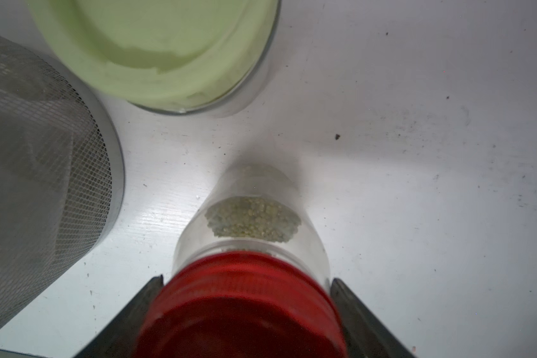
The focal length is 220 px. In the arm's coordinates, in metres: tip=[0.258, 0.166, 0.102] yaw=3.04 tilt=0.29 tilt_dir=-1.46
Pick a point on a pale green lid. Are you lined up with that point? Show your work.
Pale green lid: at (162, 40)
Spot straight below the gripper: (252, 208)
Offset right in the image ≈ -0.028 m
Offset up in the image ≈ 0.093 m
Image right, in the arm's axes = (cos(yaw), sin(yaw)) = (cos(3.04), sin(3.04)) = (-0.995, 0.101)
Image up, in the arm's axes = (-sin(yaw), cos(yaw)) = (-0.101, -0.995)
Move = offset right × image right + offset up × image up = -0.028 × (-0.995, 0.101) + 0.093 × (-0.101, -0.995) = (0.018, -0.095) m
Target = tip + move = (0.258, 0.166) + (0.018, -0.095) = (0.276, 0.071) m
Length of the move = √(0.018² + (-0.095)²) = 0.097 m
Lined up (within 0.02 m)? 0.097 ≥ 0.02, so no
